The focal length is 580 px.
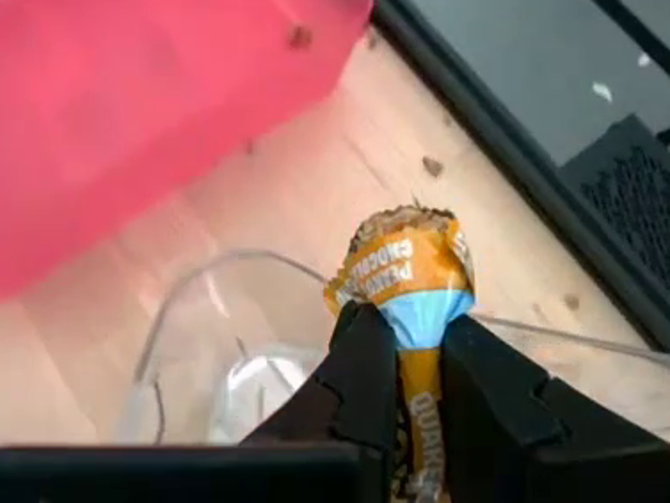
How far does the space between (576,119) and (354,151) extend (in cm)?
124.5

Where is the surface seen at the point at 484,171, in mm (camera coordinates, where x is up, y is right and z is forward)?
(47, 88, 334)

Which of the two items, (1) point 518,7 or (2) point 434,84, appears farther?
(1) point 518,7

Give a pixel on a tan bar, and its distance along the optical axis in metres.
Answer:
[406, 279], 0.094 metres

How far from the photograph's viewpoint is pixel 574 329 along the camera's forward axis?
1.005 feet

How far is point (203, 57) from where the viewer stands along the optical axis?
342 mm

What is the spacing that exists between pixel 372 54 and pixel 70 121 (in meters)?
0.181

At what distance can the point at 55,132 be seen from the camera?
0.317 meters

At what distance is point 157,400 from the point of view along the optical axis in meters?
0.276

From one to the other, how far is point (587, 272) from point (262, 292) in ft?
0.590

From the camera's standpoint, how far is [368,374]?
75 millimetres

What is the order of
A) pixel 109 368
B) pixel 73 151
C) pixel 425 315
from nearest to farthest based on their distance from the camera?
pixel 425 315
pixel 109 368
pixel 73 151

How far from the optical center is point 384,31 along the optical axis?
1.175ft

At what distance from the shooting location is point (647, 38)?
1.517 meters

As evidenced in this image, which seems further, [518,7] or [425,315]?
[518,7]

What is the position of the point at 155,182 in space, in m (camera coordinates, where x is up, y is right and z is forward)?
(0.035, -0.089, 0.288)

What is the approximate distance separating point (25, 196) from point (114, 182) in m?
0.075

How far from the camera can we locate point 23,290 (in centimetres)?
28.7
